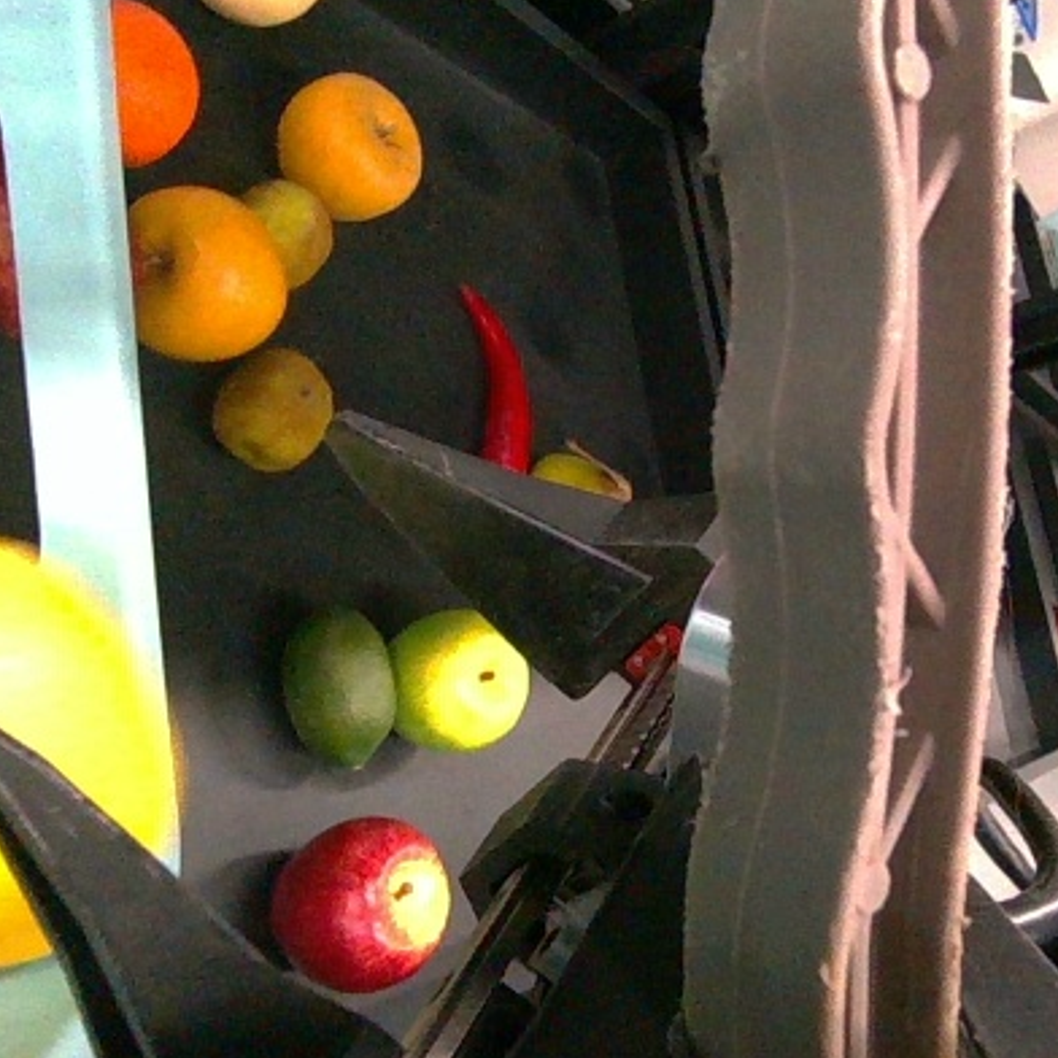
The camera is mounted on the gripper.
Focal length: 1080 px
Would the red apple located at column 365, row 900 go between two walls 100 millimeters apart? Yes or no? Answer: yes
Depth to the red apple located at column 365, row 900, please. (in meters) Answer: 0.487 meters
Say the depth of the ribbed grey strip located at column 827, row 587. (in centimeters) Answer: 6.4 centimeters
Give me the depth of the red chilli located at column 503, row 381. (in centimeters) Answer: 74.9 centimeters
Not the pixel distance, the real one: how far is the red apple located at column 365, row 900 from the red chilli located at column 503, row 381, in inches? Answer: 15.1 inches
